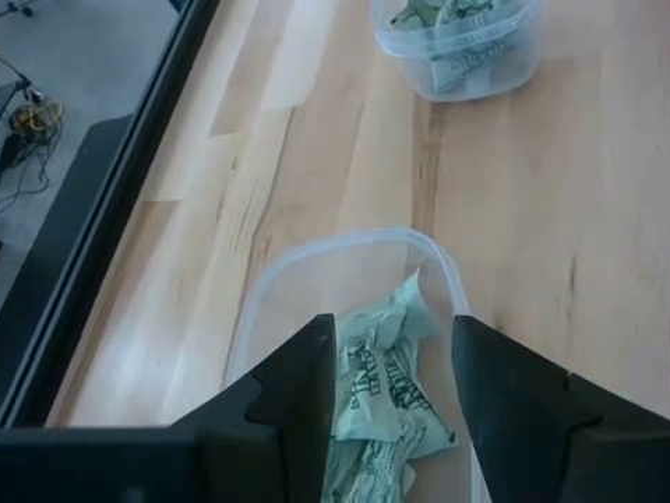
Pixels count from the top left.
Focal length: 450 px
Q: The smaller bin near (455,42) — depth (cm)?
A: Estimated at 20.7 centimeters.
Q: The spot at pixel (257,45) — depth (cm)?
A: Estimated at 36.5 centimeters.
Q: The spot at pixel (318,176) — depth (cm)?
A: Estimated at 27.4 centimeters.
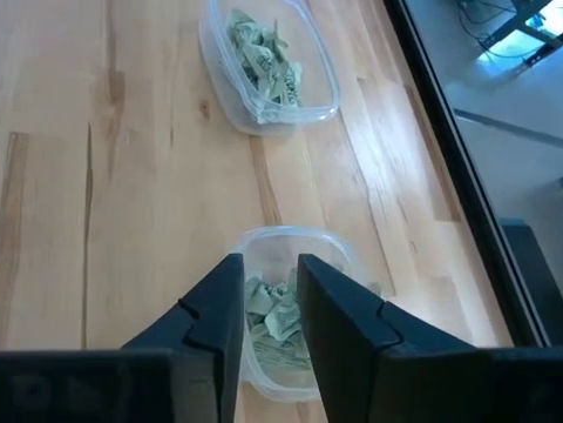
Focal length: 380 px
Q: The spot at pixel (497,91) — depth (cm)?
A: Estimated at 280.6 centimeters.
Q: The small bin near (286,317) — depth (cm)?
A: Estimated at 19.9 centimeters.
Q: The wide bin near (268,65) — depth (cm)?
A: Estimated at 29.7 centimeters.
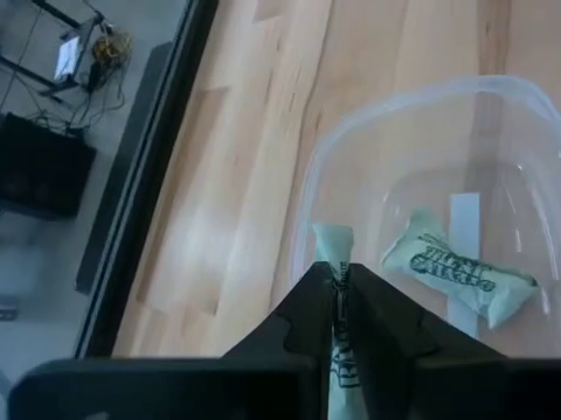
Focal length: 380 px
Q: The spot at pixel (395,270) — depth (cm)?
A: Estimated at 16.2 centimeters.
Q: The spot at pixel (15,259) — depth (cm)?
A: Estimated at 271.5 centimeters.
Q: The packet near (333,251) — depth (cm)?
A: Estimated at 10.3 centimeters.
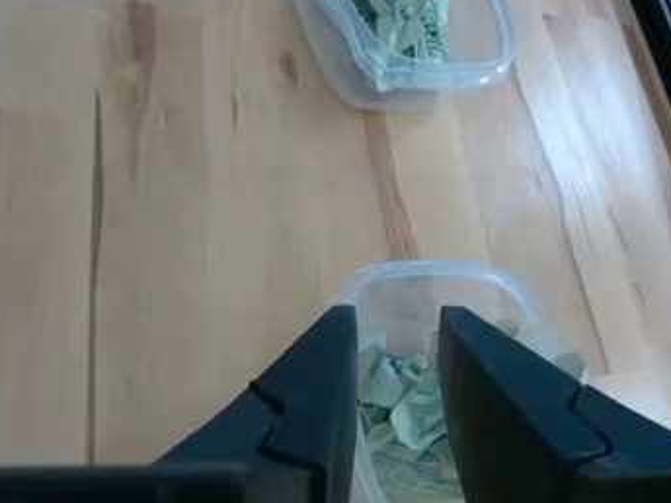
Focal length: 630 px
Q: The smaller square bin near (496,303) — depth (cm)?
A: Estimated at 22.6 centimeters.
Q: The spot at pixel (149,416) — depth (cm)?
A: Estimated at 21.3 centimeters.
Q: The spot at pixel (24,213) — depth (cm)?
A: Estimated at 22.1 centimeters.
